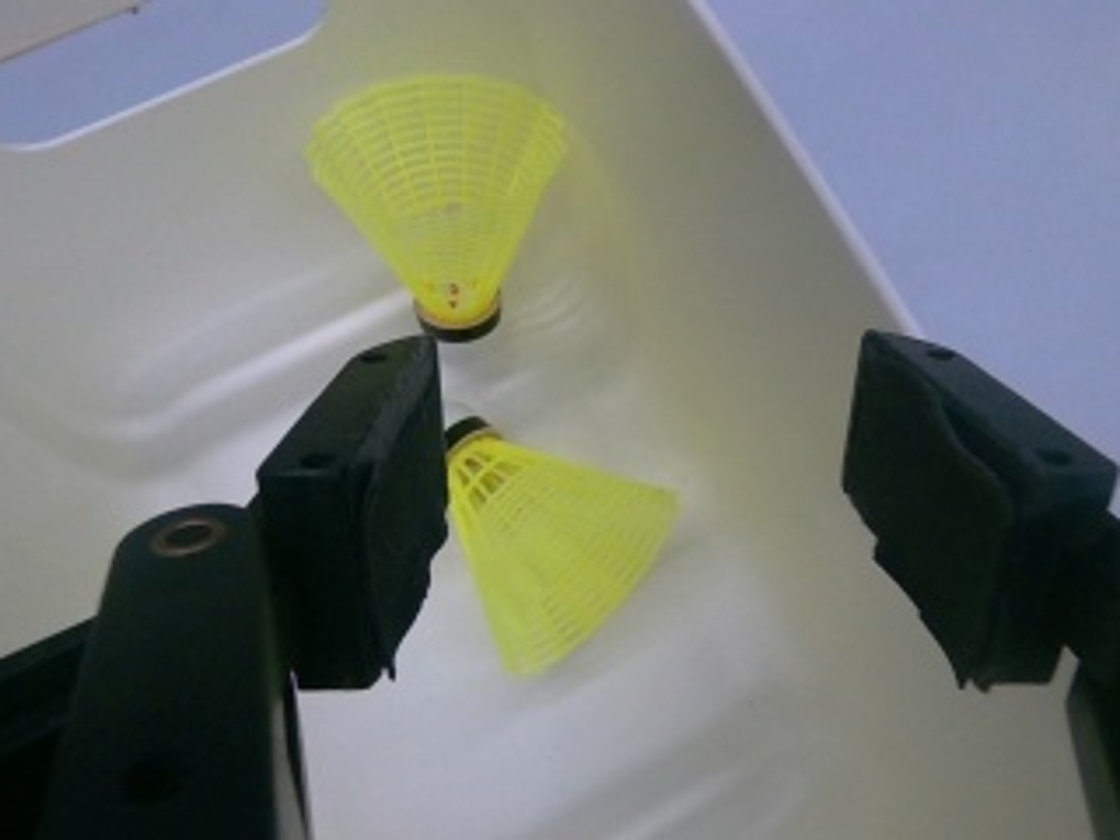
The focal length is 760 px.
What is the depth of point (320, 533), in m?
0.076
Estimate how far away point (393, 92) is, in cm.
20.5
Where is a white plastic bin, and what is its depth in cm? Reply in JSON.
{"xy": [124, 288], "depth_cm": 22.5}
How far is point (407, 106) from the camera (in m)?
0.209
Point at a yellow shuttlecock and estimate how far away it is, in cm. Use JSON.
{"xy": [439, 148], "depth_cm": 21.6}
